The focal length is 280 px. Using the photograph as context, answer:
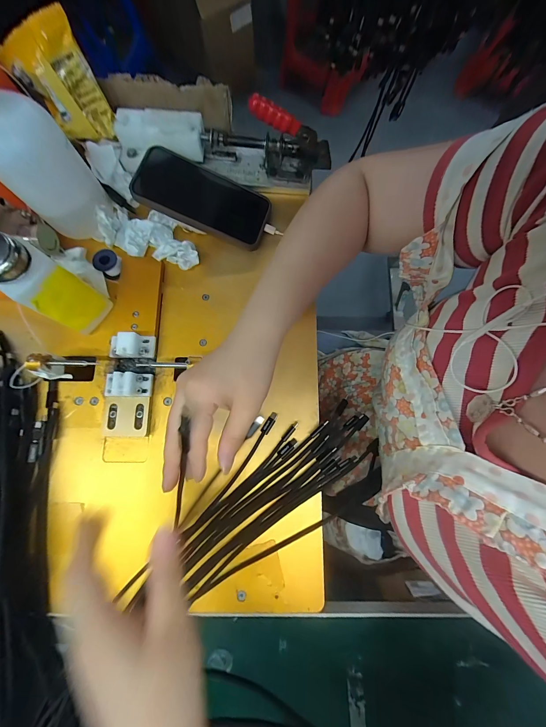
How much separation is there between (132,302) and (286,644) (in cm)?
40.8

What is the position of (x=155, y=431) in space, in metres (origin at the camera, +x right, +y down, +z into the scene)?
(-0.135, 0.078, 0.321)

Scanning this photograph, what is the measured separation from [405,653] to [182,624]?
0.26 m

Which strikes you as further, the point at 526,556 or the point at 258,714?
the point at 258,714

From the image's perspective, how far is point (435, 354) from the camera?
0.23m

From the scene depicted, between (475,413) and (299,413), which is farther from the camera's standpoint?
(299,413)

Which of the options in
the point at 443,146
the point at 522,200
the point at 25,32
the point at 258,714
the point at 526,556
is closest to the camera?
the point at 526,556

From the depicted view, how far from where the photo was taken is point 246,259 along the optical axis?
366 millimetres

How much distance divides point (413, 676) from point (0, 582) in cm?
40.6

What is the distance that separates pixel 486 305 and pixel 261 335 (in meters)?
0.17

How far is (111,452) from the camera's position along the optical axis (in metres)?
0.32

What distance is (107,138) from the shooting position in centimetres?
37.6

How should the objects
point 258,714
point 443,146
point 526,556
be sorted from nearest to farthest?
point 526,556 → point 443,146 → point 258,714

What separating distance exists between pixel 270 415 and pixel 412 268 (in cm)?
21.1

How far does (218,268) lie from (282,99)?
58.45 inches

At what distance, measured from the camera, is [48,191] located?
0.962 feet

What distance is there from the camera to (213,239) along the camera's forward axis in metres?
0.36

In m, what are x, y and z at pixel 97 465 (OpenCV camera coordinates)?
(-0.197, 0.115, 0.314)

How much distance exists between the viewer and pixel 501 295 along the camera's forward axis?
0.636ft

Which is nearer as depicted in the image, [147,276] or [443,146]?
[443,146]

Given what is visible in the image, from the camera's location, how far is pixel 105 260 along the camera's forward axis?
34.0 centimetres

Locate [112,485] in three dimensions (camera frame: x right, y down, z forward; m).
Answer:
(-0.177, 0.135, 0.307)

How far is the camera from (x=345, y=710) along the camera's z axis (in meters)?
0.27
